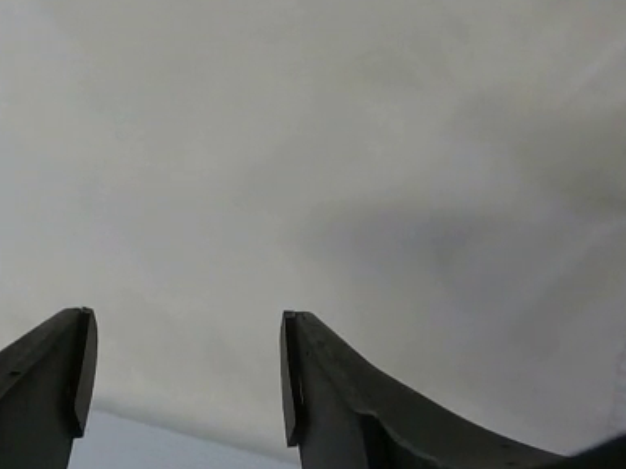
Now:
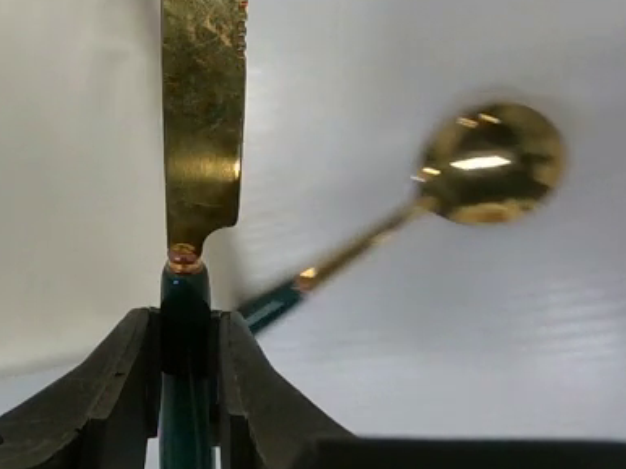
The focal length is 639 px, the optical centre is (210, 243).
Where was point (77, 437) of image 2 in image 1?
on the gripper
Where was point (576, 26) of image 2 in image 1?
out of view
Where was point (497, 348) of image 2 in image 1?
out of view
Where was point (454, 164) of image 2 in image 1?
out of view
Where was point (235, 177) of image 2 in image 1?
moved
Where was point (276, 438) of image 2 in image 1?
on the gripper
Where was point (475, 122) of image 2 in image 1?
out of view
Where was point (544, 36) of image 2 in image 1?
out of view
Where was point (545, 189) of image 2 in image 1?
out of view
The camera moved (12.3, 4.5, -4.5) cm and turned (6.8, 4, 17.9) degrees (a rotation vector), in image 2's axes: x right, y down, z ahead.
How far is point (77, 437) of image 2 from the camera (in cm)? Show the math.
In image 1: it moves with the camera, so can't triangulate
Depth ≈ 7.7 cm
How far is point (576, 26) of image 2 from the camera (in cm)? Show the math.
In image 1: out of view, so can't triangulate
Depth ≈ 20.0 cm
